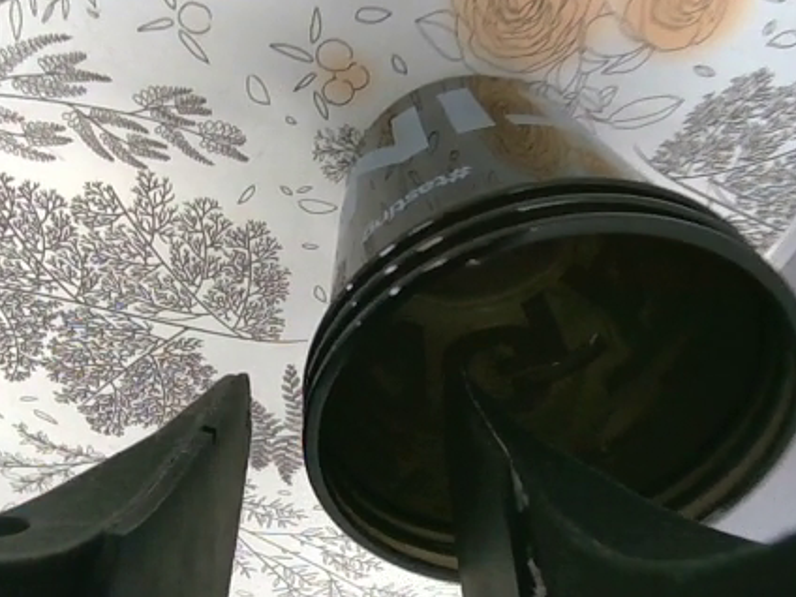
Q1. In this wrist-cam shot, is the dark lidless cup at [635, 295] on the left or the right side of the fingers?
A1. right

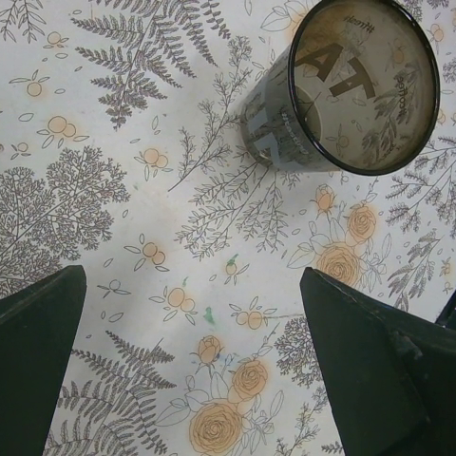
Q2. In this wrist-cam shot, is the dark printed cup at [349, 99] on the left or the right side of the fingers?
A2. right

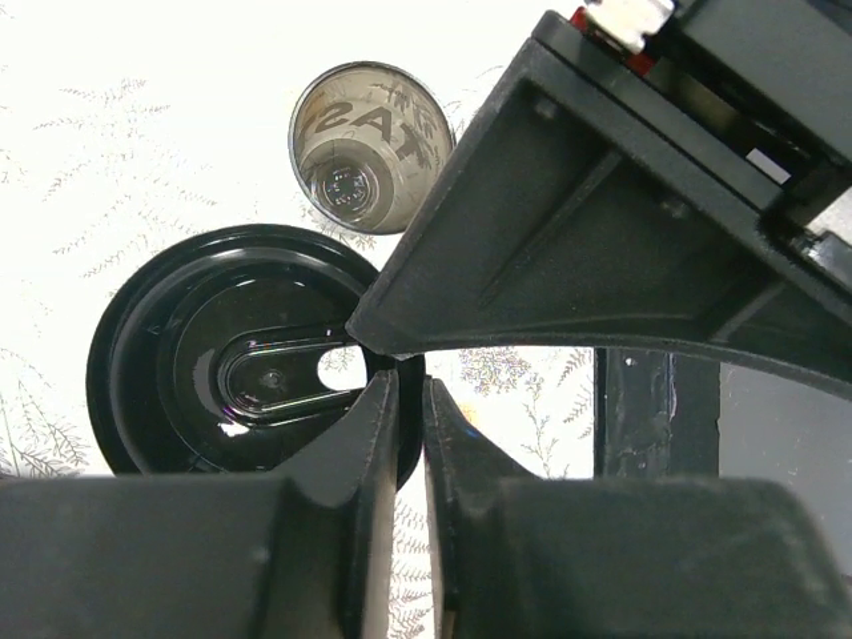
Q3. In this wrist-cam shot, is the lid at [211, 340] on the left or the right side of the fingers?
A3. left

